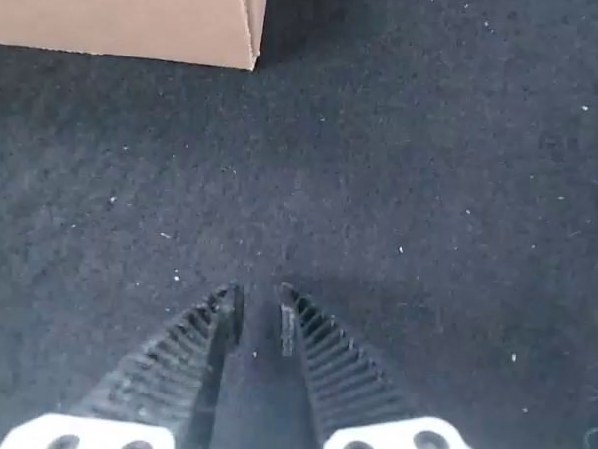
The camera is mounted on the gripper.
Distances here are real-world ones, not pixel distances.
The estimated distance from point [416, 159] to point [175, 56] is 0.102 metres.
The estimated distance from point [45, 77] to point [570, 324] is 0.211 metres.
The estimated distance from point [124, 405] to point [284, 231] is 0.087 metres.
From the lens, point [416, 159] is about 0.166 metres away.
